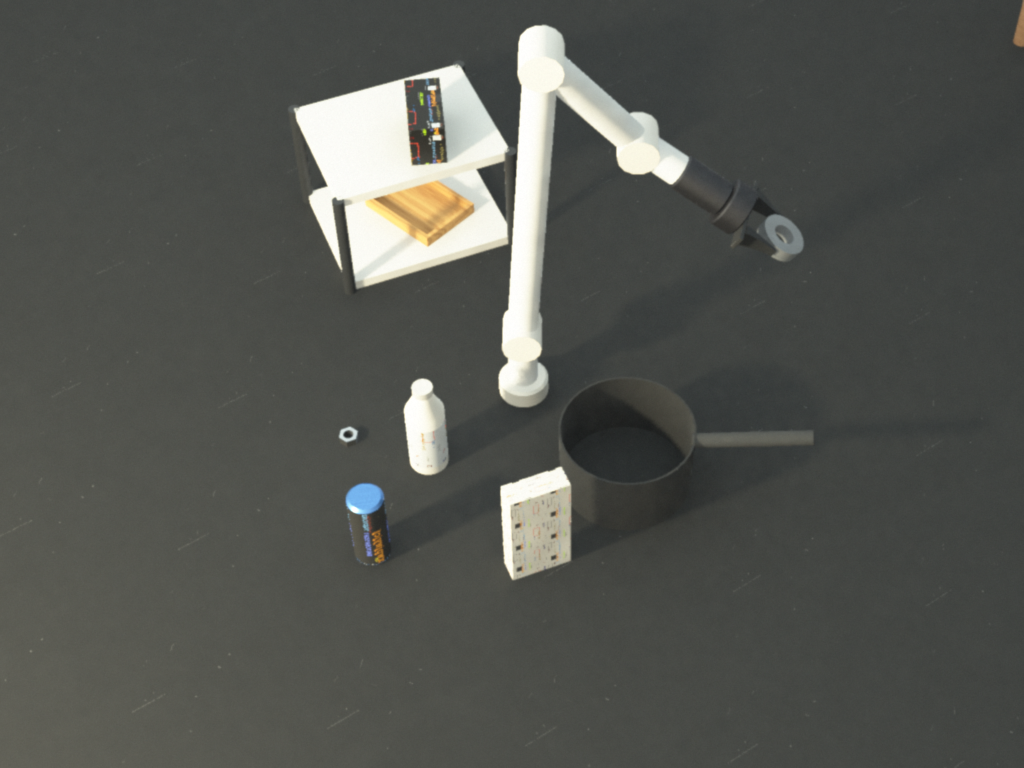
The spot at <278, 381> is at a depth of nine feet.
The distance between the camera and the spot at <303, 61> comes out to ten feet.
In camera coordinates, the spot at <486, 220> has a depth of nine feet.
